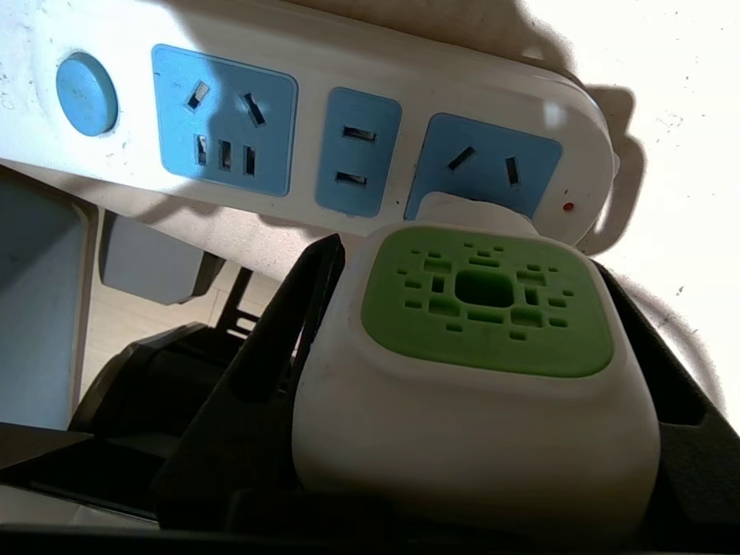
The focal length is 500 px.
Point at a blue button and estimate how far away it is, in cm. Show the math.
Pixel: (87, 95)
Endpoints: (59, 103), (113, 85)
Size in pixels = √((113 − 59)² + (103 − 85)²) = 57 px
Actual size ≈ 1.7 cm
Depth = focal length × actual size ÷ size in pixels = 500 × 1.7 ÷ 57 = 14.9 cm
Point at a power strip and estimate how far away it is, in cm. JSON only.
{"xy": [281, 146], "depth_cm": 14.4}
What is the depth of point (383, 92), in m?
0.133
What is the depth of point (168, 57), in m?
0.132
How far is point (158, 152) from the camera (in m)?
0.150
